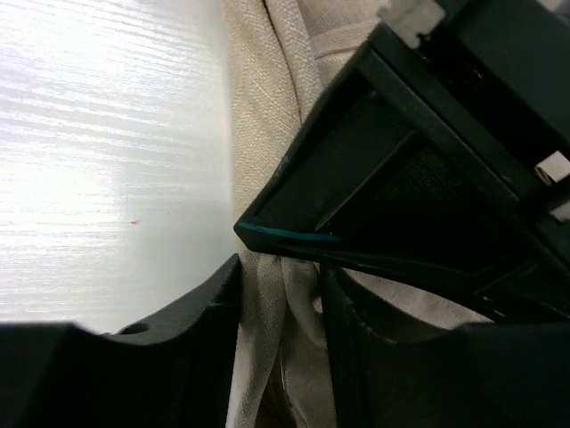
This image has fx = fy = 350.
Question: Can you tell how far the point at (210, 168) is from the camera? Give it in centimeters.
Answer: 14.1 centimeters

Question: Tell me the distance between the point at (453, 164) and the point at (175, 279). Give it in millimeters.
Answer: 115 millimeters

